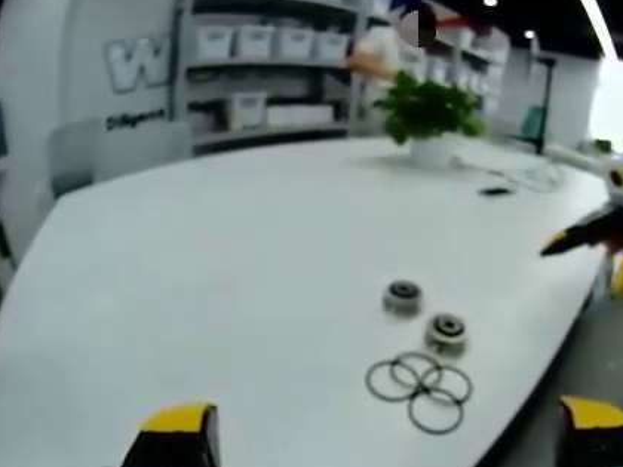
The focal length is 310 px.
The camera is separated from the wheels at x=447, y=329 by 25.8 cm.
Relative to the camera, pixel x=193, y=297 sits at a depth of 35.0 cm.
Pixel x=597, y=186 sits 100.2 cm from the camera.
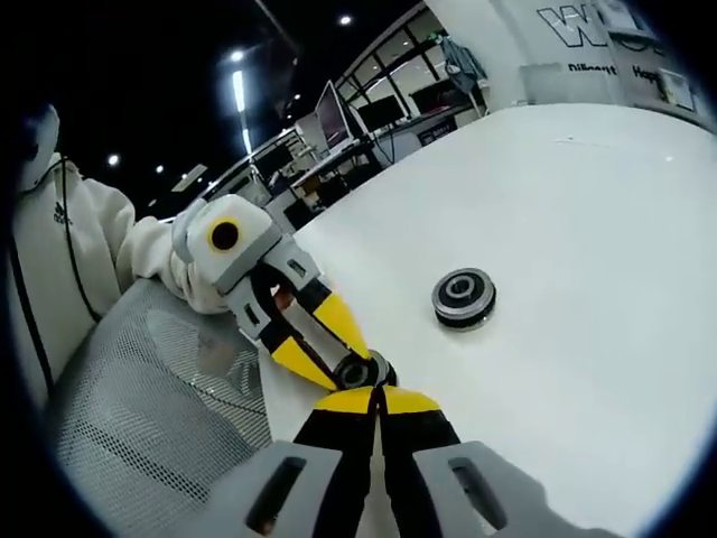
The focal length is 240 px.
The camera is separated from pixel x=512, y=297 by 13.9 cm.
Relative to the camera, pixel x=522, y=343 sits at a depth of 11.2 cm.
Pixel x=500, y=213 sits 21.5 cm from the camera.
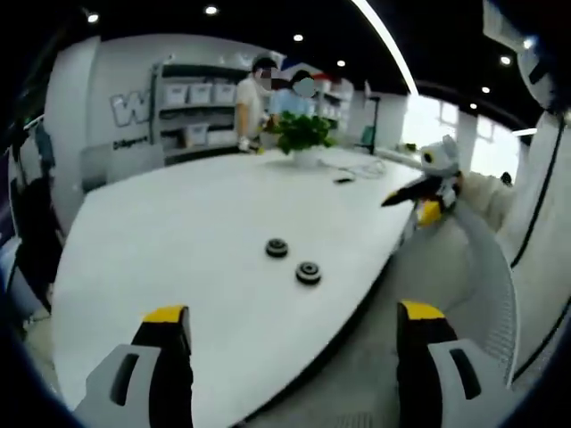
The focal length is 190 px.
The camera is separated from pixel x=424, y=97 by 323.6 cm.
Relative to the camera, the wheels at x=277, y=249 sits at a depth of 34.6 cm.
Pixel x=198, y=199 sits 56.2 cm from the camera.
